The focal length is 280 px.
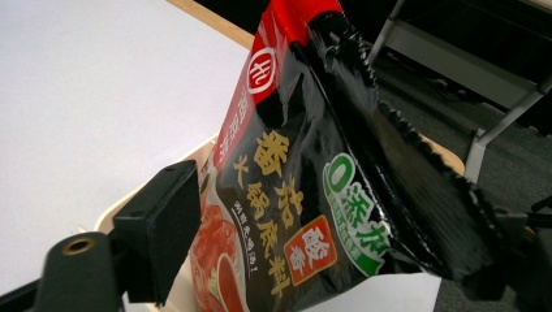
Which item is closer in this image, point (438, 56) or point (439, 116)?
point (438, 56)

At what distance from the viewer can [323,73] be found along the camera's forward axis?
8.1 centimetres

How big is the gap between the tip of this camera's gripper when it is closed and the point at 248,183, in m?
0.04

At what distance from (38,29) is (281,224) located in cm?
47.8

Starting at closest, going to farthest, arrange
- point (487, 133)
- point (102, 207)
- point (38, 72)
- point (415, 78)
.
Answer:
1. point (102, 207)
2. point (38, 72)
3. point (487, 133)
4. point (415, 78)

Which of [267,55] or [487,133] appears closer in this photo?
[267,55]

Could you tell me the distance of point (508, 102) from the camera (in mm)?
1452

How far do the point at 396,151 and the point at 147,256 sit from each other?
0.205 feet

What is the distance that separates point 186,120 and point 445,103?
6.496ft

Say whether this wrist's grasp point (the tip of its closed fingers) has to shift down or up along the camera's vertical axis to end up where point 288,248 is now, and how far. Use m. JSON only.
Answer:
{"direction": "down", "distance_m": 0.027}

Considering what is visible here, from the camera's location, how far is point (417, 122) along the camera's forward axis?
1.65 metres

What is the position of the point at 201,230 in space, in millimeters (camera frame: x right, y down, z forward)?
(-53, 54, 202)

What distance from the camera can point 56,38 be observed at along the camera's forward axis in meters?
0.39

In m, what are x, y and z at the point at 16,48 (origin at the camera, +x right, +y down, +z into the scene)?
(-0.328, -0.136, 0.357)

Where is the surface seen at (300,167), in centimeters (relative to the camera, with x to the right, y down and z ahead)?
(0.8, 0.4, 9.4)

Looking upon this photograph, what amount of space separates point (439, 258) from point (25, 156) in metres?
0.35

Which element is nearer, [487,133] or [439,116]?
[487,133]

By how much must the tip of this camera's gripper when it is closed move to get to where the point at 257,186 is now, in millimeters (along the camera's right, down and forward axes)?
(-18, 8, 22)

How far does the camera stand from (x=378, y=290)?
0.884ft

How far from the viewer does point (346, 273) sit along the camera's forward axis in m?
0.09

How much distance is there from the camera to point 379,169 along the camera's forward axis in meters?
0.07

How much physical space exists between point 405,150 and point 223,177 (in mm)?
128

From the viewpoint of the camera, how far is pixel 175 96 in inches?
14.57

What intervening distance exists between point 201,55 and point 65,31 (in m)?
0.19

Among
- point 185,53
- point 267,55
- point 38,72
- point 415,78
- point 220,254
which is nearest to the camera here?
point 267,55

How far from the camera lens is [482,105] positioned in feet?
6.41

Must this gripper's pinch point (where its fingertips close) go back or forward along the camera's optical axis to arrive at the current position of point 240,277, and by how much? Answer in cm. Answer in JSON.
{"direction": "forward", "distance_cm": 4.1}
